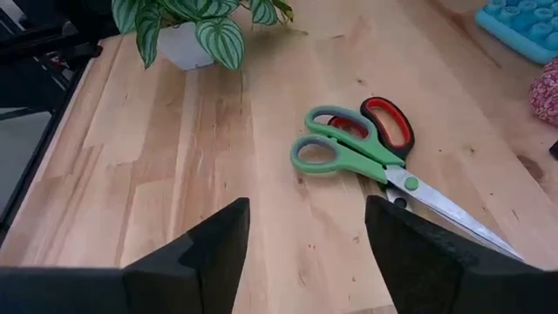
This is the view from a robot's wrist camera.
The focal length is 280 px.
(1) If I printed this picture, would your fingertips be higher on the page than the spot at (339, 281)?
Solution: yes
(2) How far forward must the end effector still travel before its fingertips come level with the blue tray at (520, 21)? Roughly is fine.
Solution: 23cm
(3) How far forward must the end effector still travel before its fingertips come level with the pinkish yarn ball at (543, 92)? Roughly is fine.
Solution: 14cm
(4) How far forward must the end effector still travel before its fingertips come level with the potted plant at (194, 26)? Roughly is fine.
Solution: 26cm
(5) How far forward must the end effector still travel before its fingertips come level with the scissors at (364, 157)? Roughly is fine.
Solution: 13cm
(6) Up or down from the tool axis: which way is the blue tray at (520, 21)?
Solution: up
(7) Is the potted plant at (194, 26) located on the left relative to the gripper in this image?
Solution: yes
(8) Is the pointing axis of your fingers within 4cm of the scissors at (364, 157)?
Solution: no
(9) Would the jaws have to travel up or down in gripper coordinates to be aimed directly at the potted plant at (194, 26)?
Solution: up
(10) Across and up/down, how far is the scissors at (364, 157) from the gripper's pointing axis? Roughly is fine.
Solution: right: 6cm / down: 3cm
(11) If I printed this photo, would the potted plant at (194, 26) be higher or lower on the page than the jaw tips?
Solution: higher
